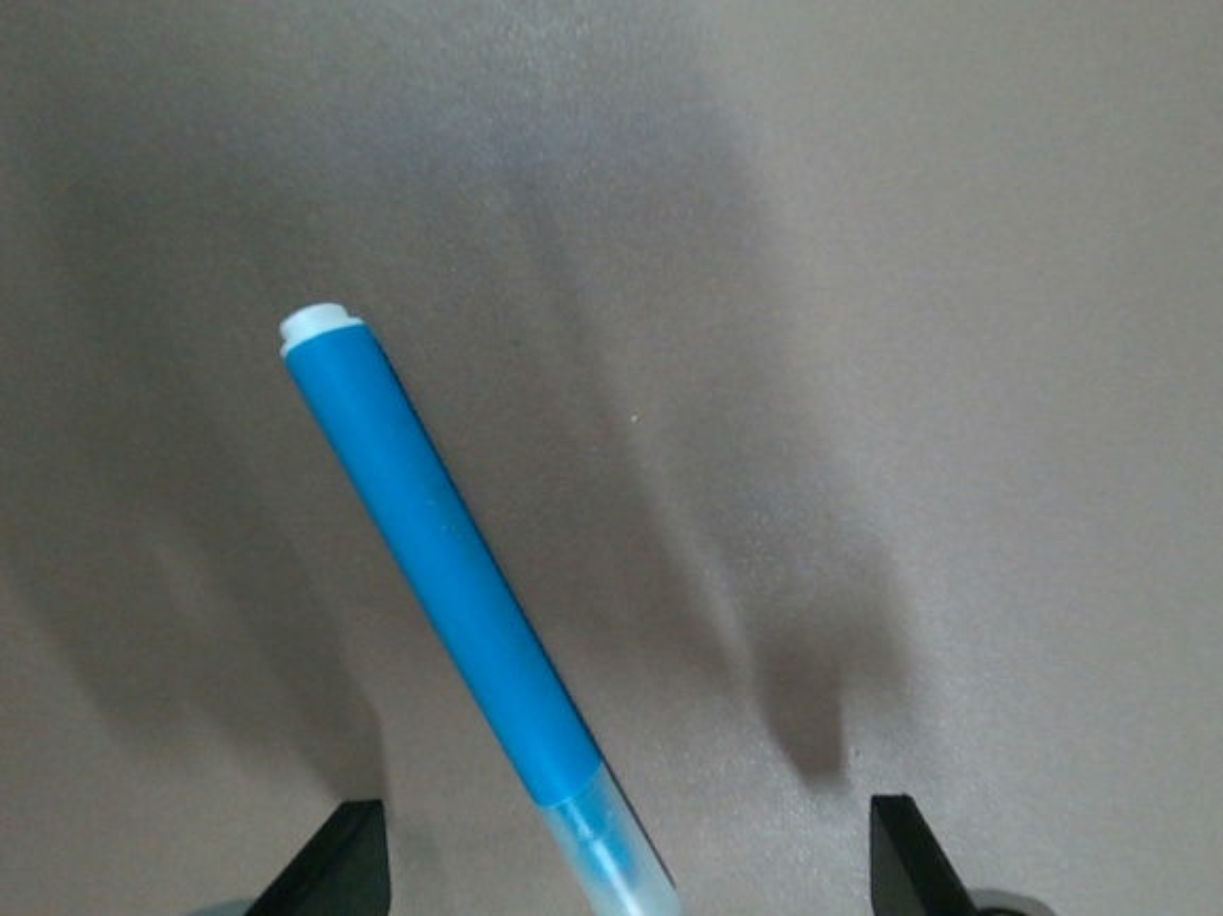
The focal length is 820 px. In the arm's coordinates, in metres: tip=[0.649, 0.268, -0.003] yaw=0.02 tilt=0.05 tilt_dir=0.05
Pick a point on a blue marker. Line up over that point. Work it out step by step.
Blue marker: at (346, 380)
Spot straight below the gripper: (629, 811)
Offset right in the image ≈ -0.046 m
Offset up in the image ≈ 0.085 m
Image right, in the arm's axes = (cos(yaw), sin(yaw)) = (cos(0.02), sin(0.02)) = (1.000, 0.020)
Image up, in the arm's axes = (-sin(yaw), cos(yaw)) = (-0.020, 1.000)
Move = offset right × image right + offset up × image up = -0.046 × (1.000, 0.020) + 0.085 × (-0.020, 1.000) = (-0.048, 0.084) m
Goal = tip + move = (0.649, 0.268) + (-0.048, 0.084) = (0.601, 0.352) m
Length of the move = √((-0.048)² + 0.084²) = 0.097 m
Lined up before moving (within 0.02 m)? 0.097 ≥ 0.02, so no
